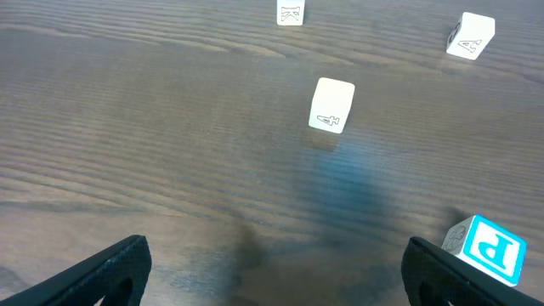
| the block seen at (490,247) L/R | right |
| the block seen at (490,247) depth (from camera) (m) | 0.155 |
